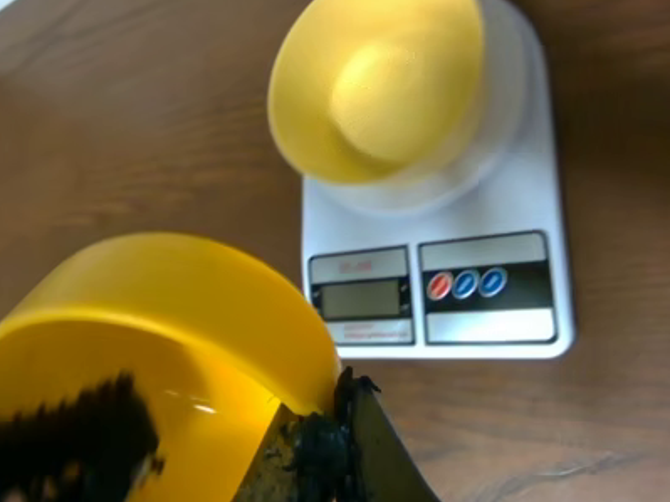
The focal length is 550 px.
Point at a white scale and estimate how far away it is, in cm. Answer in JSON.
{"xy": [439, 274], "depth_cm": 29.2}
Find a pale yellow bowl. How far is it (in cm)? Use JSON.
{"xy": [375, 83], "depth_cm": 31.6}
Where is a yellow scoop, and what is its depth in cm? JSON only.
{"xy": [162, 306], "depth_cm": 9.3}
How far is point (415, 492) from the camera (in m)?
0.063
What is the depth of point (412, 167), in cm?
24.8
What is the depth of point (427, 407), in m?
0.301
